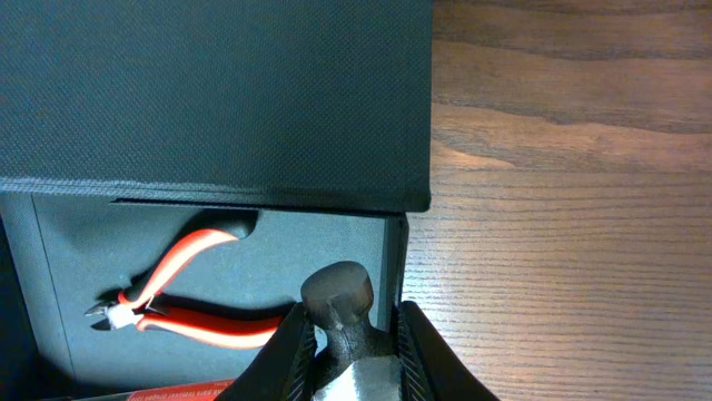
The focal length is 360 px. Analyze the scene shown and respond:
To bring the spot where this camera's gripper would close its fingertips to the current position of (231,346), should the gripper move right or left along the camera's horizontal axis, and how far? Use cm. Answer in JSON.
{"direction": "left", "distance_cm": 6.2}

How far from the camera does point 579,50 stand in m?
0.148

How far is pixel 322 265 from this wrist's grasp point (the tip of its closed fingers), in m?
0.086

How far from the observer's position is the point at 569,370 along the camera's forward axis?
0.639 ft

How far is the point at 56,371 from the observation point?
0.202m

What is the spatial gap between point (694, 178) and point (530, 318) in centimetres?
9.7

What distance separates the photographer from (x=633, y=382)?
7.67 inches

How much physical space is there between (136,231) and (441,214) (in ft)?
0.488

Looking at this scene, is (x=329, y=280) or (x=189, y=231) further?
(x=189, y=231)

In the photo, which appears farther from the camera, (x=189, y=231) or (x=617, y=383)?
(x=617, y=383)

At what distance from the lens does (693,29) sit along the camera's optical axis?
0.143 meters

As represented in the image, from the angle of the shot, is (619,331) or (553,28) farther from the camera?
(619,331)

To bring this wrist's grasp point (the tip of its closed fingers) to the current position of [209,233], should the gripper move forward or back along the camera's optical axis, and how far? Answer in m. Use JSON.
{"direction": "forward", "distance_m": 0.074}

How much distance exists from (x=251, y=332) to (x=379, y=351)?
0.119 metres

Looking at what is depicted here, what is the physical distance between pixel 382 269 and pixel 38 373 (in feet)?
0.662

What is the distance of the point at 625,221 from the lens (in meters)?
0.168

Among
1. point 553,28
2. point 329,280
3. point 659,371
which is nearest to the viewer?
point 329,280

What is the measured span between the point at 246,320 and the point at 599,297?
18.2 cm

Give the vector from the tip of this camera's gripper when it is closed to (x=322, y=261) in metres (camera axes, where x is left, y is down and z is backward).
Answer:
(0.015, -0.004, -0.084)

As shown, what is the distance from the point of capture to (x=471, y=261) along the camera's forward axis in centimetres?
17.9

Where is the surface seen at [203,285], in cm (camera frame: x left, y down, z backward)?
(7.7, 4.5, -18.6)

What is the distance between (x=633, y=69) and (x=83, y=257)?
0.883 ft

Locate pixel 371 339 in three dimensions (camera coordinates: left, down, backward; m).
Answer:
(-0.004, 0.033, -0.084)

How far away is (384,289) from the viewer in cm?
18.0

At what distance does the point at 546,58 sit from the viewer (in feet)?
0.489

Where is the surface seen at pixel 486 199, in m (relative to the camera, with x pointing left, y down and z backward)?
(-0.063, 0.001, -0.169)

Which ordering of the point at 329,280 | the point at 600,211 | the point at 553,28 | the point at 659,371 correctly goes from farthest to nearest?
the point at 659,371, the point at 600,211, the point at 553,28, the point at 329,280
